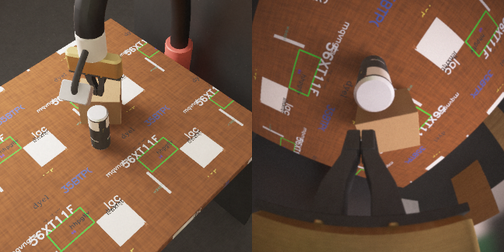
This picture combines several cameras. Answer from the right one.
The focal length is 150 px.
the box at column 392, row 122 camera depth:
25.7 centimetres
the point at column 313, row 47 camera depth:
25.2 centimetres
the can at column 373, row 85 camera depth:
17.5 centimetres
the point at column 266, row 185 camera depth:
40.9 centimetres
the point at column 254, row 155 camera depth:
44.7 centimetres
the point at column 312, row 143 camera depth:
43.0 centimetres
distance camera to the point at column 482, row 211:
148.1 centimetres
